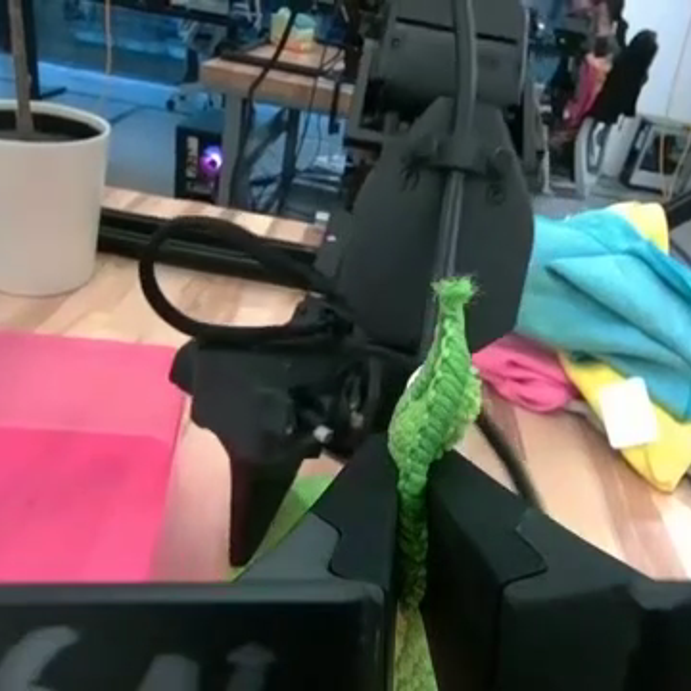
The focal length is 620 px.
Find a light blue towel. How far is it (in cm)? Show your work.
Location: (617, 306)
Edge pixels: (625, 373), (682, 267)
Size in pixels = √((682 - 625)² + (373 - 267)²) = 120 px
Real size ≈ 9.5 cm
Distance = focal length × real size / size in pixels = 620 × 9.5 / 120 = 49.1 cm
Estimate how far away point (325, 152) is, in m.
3.390
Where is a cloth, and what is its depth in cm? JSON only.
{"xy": [519, 367], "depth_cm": 51.9}
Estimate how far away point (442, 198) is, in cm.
19.2
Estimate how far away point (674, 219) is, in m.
0.577
